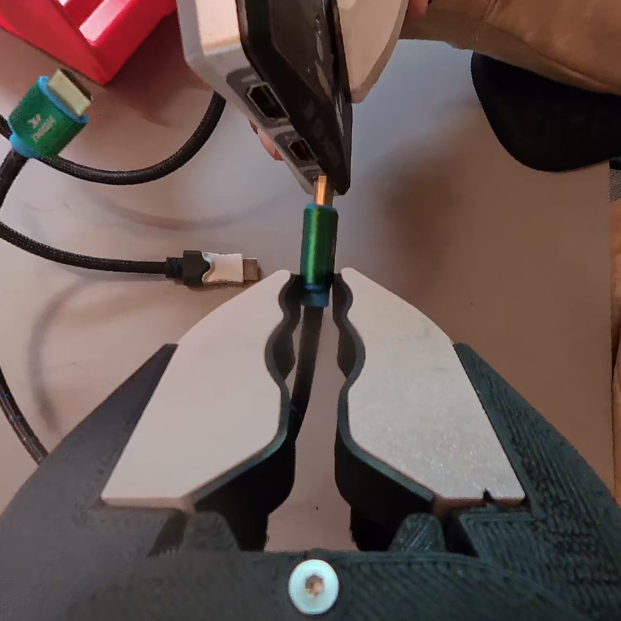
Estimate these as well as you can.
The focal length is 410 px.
Prompt: The surface at (234, 4) is how far from the camera, in centimeters?
Response: 7.1

Prompt: camera to the surface at (242, 305) distance pls
Use centimeters.
Response: 10.8

Prompt: Which one is farther, camera-wise: the surface at (300, 172) or the surface at (497, 596)?
Response: surface at (300, 172)

Prompt: For this photo, is the surface at (351, 474) or the surface at (133, 18) closer to the camera?
Response: surface at (351, 474)

Prompt: how about the surface at (445, 19), is it farther than 10 centimetres from the camera
Response: Yes.

